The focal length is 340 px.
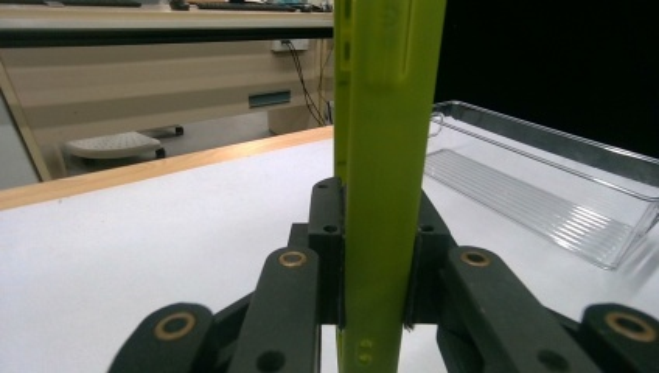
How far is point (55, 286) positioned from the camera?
247mm

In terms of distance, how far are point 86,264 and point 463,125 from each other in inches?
17.12

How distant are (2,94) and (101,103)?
0.255 meters

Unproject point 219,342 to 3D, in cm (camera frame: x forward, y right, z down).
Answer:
(6.1, -2.0, 2.8)

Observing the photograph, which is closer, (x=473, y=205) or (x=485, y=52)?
(x=473, y=205)

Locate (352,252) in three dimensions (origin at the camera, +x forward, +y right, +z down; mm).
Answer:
(73, 5, 14)

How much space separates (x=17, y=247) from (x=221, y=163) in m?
0.212

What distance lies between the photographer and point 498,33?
36.63 inches

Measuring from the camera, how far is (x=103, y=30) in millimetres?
862

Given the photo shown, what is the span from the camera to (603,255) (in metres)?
0.294

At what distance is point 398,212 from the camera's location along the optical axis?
0.223 feet

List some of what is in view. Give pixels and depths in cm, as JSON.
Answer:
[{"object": "case", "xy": [384, 156], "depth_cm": 6.3}]

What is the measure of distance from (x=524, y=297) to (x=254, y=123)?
2438 mm

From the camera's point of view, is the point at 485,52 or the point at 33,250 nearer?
the point at 33,250

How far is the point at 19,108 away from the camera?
42.71 inches

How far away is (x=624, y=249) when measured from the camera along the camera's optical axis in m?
0.282

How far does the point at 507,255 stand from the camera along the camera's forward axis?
11.74 inches

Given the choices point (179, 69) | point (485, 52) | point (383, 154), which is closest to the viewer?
point (383, 154)
